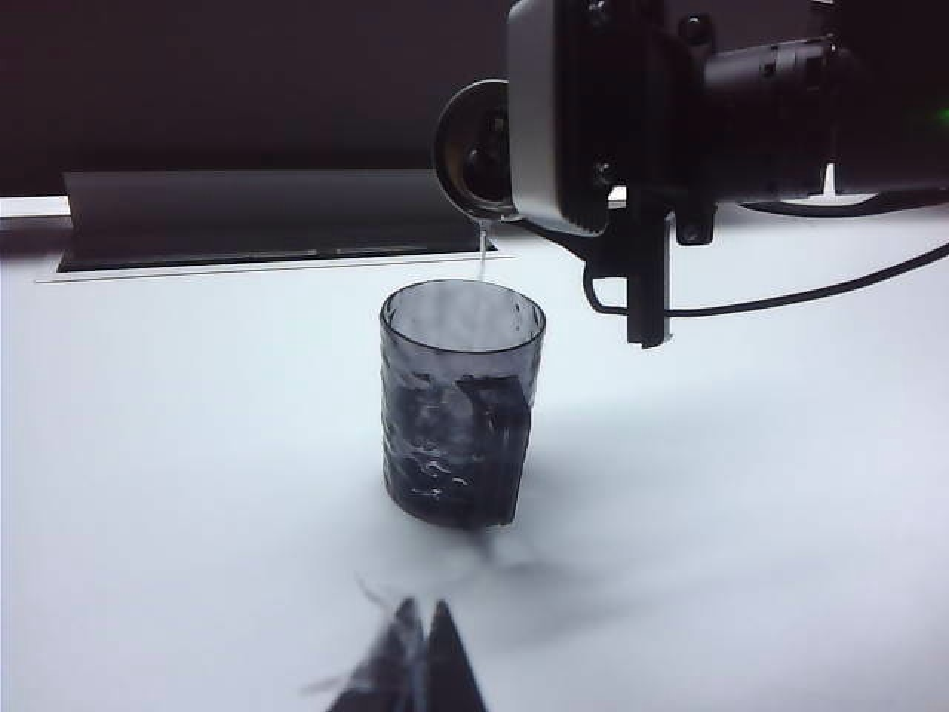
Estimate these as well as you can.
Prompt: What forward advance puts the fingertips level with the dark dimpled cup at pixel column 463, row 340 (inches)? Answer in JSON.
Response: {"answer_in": 10}

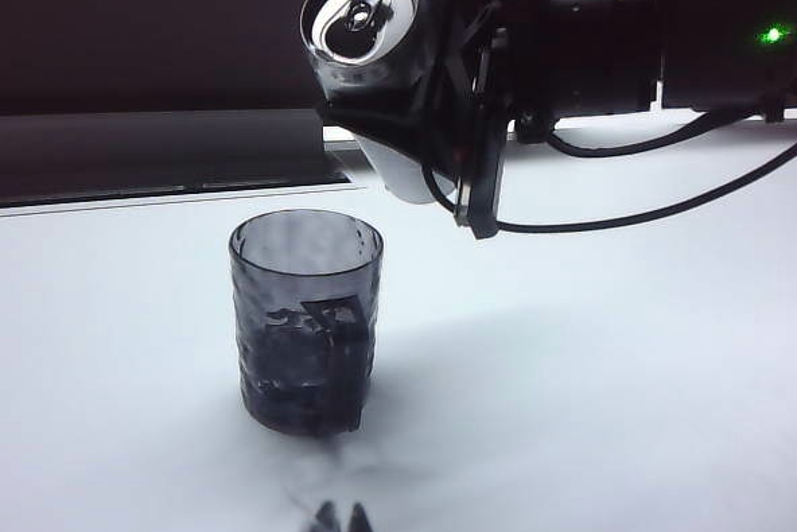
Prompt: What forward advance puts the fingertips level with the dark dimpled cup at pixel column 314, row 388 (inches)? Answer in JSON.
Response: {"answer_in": 7}

